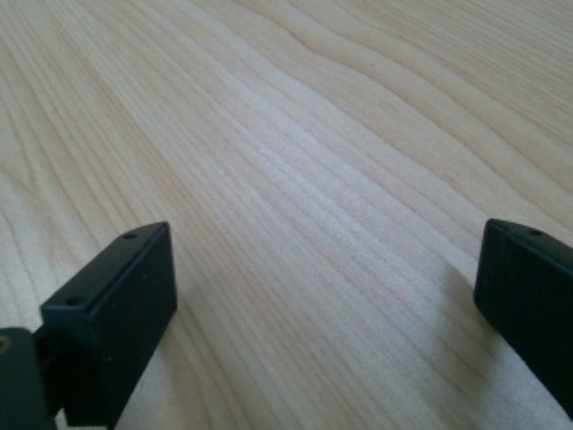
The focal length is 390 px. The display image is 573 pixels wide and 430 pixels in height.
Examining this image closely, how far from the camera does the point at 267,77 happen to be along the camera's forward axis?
142mm

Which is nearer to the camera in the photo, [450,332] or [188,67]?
[450,332]

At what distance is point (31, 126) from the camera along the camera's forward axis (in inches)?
5.17

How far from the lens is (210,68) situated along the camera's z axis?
0.144 m

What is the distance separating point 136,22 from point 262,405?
0.150 m

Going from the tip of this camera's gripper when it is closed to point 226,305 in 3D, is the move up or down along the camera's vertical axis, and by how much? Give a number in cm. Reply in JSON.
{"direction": "down", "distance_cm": 1.7}

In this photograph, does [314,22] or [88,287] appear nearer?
[88,287]

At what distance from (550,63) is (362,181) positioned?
0.093 m

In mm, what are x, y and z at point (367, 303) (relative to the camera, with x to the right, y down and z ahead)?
(21, 23, 102)

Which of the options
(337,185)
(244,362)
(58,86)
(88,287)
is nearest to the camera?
(88,287)

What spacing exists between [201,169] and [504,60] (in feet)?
0.394

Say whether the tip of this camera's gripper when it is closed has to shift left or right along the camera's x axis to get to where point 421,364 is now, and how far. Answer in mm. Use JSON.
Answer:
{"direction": "right", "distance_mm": 23}

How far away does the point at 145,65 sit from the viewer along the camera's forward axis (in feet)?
0.476

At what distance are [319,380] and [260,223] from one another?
45 mm

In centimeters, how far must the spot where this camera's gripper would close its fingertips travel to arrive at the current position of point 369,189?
2.2

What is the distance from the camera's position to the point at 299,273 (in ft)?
0.348

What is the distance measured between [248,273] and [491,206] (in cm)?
7.4

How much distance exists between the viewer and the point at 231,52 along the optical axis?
0.486 ft

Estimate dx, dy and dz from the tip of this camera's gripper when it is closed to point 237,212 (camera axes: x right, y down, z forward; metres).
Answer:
(-0.025, -0.007, 0.003)

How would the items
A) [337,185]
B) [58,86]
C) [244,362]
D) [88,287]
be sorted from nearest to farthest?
[88,287] < [244,362] < [337,185] < [58,86]

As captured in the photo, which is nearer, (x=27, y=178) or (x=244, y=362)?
(x=244, y=362)

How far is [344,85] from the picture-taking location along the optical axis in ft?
0.459

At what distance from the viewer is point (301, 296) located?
103 mm

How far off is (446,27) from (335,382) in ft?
0.463

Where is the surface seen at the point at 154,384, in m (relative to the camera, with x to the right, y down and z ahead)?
(-0.031, 0.040, 0.093)

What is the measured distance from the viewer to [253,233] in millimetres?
112

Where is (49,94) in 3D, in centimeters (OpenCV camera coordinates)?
(-8.4, -4.3, 13.8)
